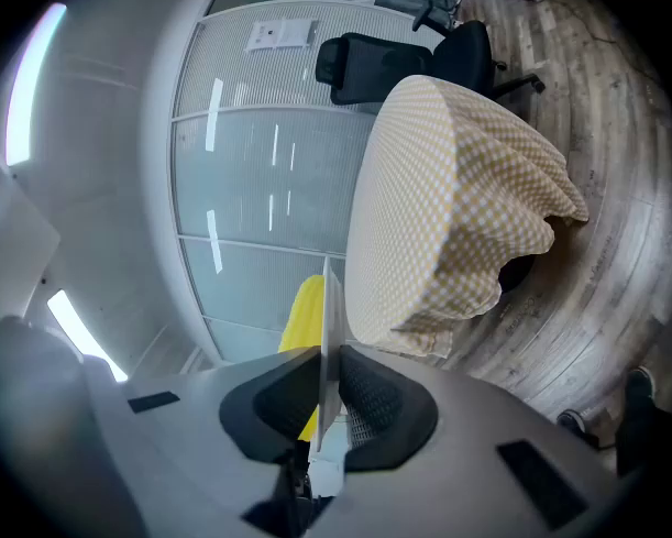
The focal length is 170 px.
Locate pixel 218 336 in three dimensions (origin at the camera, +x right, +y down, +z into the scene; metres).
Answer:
(-1.666, 0.964, 1.979)

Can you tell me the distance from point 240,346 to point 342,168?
98.80 inches

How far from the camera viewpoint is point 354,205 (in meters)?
1.003

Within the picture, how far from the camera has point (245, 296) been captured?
1.604 m

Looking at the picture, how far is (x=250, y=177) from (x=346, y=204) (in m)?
0.756

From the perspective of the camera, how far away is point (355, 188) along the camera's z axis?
1.089 metres

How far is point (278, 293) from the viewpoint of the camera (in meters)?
1.583

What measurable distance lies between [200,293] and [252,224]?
1.157 metres

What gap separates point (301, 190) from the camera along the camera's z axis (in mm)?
1127

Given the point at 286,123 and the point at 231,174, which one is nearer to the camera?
the point at 286,123

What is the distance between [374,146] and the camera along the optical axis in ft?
2.039

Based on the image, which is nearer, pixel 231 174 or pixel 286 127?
pixel 286 127

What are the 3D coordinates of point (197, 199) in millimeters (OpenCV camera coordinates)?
(-1180, -589, 1104)

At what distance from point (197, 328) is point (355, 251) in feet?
8.364

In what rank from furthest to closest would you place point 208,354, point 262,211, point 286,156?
point 208,354 > point 262,211 > point 286,156

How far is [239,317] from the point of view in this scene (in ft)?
5.791

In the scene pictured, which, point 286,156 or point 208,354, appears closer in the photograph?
point 286,156

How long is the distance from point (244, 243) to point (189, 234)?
0.615 metres

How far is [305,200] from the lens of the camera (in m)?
1.163

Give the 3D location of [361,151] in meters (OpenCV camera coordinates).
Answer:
(0.177, -0.809, 0.995)

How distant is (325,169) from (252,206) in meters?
0.621

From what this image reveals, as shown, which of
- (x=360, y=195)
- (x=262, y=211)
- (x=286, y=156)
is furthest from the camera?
(x=262, y=211)

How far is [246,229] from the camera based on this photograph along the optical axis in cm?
125.8
